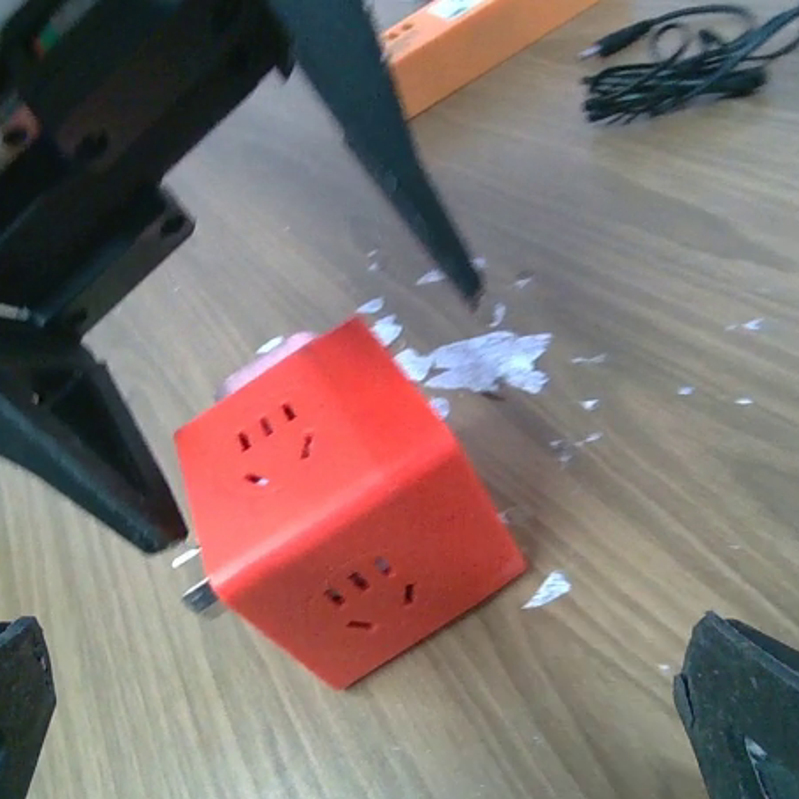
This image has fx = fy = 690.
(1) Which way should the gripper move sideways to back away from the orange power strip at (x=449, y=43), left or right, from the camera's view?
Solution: left
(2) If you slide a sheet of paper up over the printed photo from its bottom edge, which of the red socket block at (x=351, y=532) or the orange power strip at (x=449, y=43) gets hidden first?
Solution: the red socket block
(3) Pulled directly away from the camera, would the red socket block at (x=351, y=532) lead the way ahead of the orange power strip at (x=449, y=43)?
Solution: no
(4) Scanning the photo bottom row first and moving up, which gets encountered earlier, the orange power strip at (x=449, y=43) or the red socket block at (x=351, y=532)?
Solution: the red socket block
